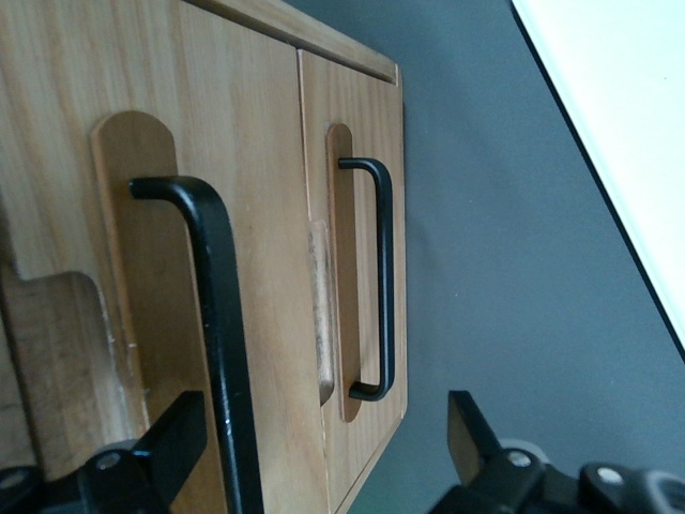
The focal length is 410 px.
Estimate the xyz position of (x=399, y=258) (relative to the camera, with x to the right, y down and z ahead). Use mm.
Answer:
(49, 1, 388)

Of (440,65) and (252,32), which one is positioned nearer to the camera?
(252,32)

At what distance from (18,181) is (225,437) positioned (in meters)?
0.098

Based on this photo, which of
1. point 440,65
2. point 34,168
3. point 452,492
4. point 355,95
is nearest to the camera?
point 452,492

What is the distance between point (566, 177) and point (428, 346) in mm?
199

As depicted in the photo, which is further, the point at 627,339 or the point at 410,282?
the point at 410,282

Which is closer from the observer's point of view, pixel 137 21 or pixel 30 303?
pixel 30 303

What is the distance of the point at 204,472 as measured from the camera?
0.557ft

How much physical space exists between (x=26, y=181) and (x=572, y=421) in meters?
0.417

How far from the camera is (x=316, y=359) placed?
0.258 meters

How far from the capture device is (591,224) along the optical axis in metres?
0.322

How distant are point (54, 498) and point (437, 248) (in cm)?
33.4

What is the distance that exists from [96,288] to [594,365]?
368mm

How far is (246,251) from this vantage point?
0.633 feet

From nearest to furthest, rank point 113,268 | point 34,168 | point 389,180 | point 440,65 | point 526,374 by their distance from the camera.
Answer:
point 34,168
point 113,268
point 389,180
point 440,65
point 526,374

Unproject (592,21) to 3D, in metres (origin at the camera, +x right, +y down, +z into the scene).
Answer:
(0.175, -0.168, 0.292)

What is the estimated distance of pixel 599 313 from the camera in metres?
0.333

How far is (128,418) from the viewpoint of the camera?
0.465 ft

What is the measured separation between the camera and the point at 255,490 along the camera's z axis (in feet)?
0.498

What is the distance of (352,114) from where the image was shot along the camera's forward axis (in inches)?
11.02

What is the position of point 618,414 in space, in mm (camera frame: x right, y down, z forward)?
(228, 133, 344)

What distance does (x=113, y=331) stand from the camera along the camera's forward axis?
0.442 feet

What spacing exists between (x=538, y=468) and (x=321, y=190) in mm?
191
